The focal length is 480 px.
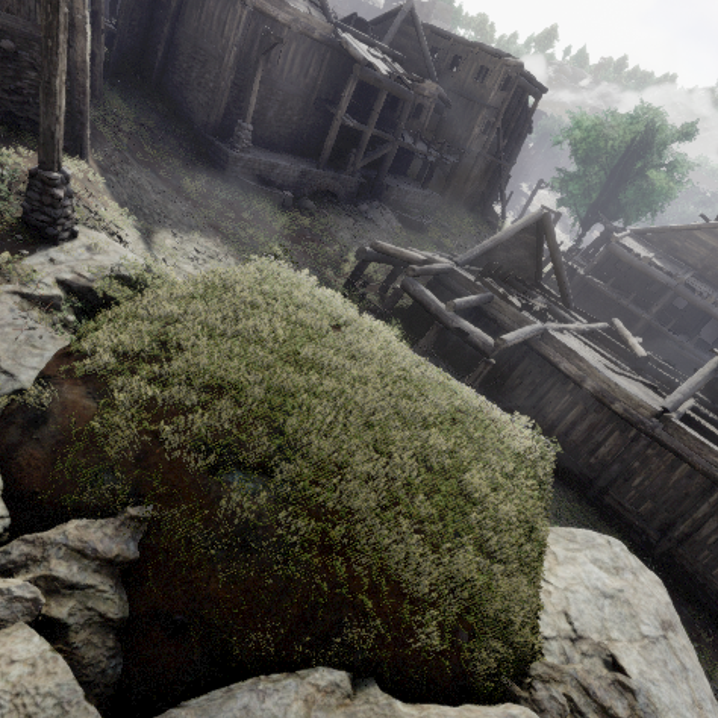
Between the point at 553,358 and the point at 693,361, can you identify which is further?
the point at 693,361

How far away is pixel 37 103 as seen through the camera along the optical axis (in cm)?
1353

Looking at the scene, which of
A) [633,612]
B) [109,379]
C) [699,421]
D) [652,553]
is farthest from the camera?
[699,421]

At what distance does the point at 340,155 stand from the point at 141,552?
2710cm

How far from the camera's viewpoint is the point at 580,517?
1493 cm

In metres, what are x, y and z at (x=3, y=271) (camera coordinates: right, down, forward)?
(-6.11, -1.47, 8.31)

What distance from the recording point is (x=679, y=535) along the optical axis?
14491 mm

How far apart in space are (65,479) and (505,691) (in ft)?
21.5

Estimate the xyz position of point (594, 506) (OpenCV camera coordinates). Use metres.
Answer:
(7.72, 4.89, 15.81)

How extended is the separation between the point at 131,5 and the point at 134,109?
19.6 feet

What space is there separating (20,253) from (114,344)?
3108 mm

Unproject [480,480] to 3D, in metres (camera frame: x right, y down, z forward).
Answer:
(2.05, 2.08, 8.11)

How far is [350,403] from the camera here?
8.11m

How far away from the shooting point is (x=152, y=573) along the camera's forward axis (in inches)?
223

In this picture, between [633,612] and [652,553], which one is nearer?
[633,612]

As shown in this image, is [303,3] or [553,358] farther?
[303,3]

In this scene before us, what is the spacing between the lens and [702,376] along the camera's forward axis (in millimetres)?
16044

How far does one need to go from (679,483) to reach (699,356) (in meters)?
17.5

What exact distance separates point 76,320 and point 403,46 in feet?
102

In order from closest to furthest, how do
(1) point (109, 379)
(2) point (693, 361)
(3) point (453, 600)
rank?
(3) point (453, 600), (1) point (109, 379), (2) point (693, 361)

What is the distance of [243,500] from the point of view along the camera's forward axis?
630cm

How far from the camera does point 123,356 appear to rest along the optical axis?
746cm

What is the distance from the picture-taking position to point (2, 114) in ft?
43.3
